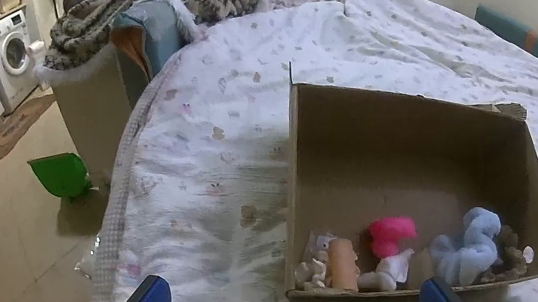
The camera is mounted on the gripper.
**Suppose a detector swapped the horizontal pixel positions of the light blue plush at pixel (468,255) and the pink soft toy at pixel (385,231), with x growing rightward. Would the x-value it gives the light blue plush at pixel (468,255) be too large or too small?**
Too small

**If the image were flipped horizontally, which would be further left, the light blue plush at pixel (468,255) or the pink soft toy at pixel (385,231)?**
The light blue plush

